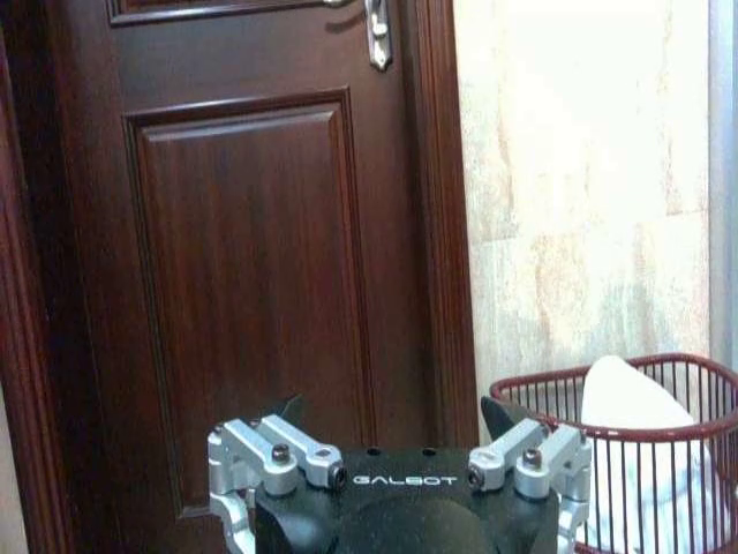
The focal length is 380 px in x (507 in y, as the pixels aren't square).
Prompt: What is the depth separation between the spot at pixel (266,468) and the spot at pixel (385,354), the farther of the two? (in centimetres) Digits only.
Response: 69.0

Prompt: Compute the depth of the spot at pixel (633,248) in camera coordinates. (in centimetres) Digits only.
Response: 73.8

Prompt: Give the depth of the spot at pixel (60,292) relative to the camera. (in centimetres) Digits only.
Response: 69.6

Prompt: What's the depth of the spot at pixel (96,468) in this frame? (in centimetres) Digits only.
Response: 75.2

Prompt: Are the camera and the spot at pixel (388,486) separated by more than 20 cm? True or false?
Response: False

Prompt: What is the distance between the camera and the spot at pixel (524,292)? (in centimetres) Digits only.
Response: 73.2

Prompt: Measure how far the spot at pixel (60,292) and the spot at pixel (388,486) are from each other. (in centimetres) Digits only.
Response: 81.6

